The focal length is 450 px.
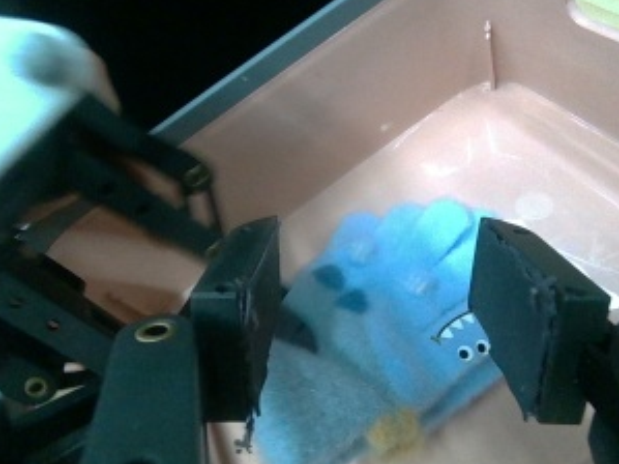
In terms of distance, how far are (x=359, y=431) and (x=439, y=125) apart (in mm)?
169

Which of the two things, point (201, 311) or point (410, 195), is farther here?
point (410, 195)

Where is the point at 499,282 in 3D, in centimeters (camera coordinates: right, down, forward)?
(3.9, 1.0, 8.9)

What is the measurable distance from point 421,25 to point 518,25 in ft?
0.154

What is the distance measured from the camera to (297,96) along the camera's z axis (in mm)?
216

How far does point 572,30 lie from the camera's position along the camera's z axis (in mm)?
188

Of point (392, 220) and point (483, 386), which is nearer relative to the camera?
point (483, 386)

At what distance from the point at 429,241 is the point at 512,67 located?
117mm

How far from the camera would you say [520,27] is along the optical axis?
212 millimetres

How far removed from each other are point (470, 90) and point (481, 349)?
0.156 metres

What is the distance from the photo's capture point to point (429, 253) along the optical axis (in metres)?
0.186

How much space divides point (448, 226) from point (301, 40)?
10.5 centimetres

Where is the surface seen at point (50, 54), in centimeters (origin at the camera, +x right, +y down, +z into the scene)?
(-6.4, -4.4, 11.5)

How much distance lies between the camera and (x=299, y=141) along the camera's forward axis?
9.12 inches

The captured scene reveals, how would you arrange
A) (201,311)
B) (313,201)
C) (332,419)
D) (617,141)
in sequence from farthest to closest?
(313,201) > (617,141) > (332,419) > (201,311)

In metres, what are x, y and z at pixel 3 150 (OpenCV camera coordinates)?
(-0.073, -0.020, 0.111)

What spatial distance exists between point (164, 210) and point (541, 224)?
15.9 cm

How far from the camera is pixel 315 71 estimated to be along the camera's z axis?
21.3cm

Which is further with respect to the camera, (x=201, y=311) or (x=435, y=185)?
(x=435, y=185)

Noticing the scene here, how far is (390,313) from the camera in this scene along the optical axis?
0.179 meters

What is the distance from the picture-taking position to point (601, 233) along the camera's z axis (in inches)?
7.21

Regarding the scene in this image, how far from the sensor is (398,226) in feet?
0.656

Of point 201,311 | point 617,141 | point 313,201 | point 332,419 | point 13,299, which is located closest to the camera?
point 201,311
